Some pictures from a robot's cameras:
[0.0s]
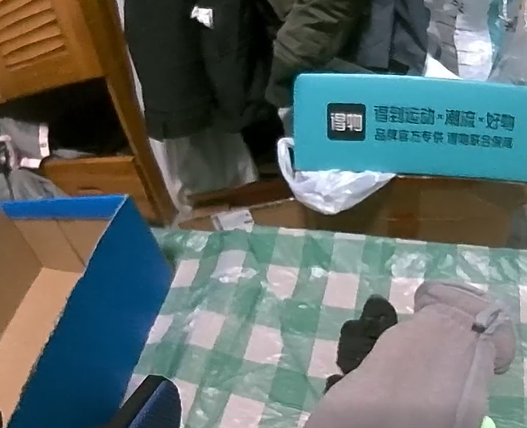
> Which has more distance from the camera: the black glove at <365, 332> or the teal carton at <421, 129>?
The teal carton.
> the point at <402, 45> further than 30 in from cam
No.
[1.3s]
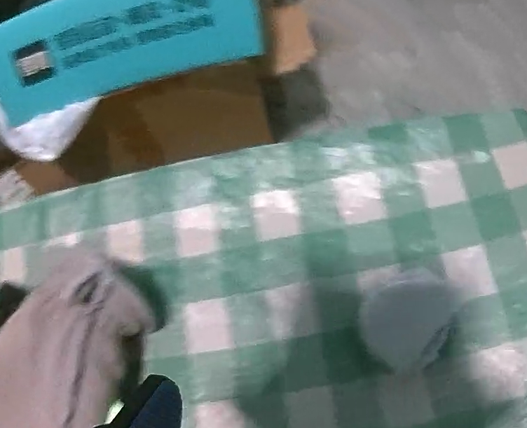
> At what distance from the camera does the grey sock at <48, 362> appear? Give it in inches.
9.0 in.
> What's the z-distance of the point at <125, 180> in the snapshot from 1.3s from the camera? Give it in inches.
13.0 in.
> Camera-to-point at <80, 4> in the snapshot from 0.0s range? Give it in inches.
28.0 in.
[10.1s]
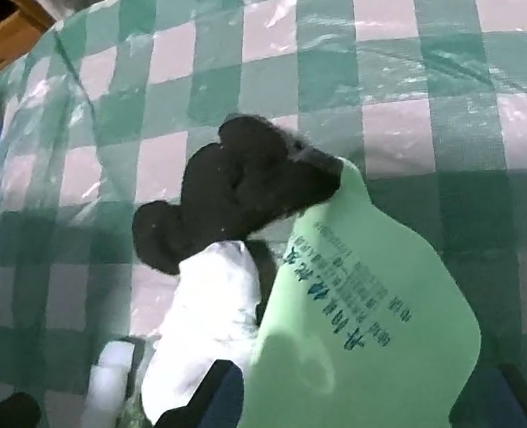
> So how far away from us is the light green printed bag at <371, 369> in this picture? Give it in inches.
4.7 in.
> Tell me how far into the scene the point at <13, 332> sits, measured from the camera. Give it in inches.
8.7 in.
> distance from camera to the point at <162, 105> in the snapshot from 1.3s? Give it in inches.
21.4 in.
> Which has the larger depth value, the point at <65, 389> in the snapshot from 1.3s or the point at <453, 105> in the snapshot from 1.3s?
The point at <453, 105> in the snapshot from 1.3s.
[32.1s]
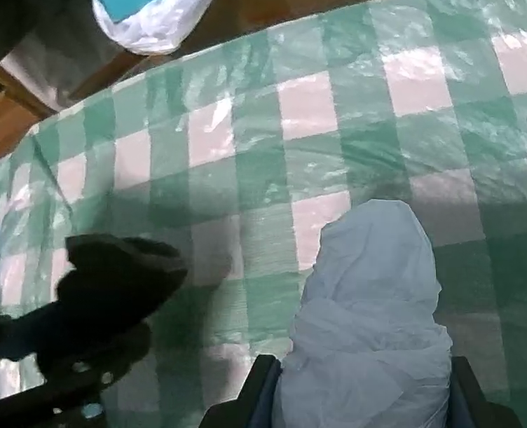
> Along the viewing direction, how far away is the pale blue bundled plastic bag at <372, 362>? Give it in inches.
3.6 in.
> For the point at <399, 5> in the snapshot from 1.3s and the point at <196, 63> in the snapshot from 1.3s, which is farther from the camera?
The point at <399, 5> in the snapshot from 1.3s.
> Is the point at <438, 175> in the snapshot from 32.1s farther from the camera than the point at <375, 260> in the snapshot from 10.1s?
Yes.
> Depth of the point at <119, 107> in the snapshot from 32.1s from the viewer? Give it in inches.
11.1 in.
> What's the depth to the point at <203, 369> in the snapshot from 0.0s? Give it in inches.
13.5 in.
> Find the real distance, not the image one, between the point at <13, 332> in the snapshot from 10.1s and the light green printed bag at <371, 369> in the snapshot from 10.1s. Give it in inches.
8.3 in.
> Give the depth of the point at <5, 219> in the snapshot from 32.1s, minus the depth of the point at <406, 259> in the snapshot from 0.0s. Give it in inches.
-3.3 in.
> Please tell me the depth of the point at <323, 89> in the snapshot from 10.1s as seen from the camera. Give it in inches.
7.7 in.
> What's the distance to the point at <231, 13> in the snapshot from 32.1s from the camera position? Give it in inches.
18.1 in.
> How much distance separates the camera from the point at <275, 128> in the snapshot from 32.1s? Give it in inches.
9.2 in.
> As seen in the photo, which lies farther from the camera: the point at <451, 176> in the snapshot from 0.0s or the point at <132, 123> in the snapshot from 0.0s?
The point at <132, 123> in the snapshot from 0.0s.
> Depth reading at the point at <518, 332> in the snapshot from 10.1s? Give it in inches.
5.5 in.
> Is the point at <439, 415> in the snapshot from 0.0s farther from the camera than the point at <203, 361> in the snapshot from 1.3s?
No.
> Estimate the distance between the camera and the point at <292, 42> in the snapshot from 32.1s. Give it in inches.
9.2 in.
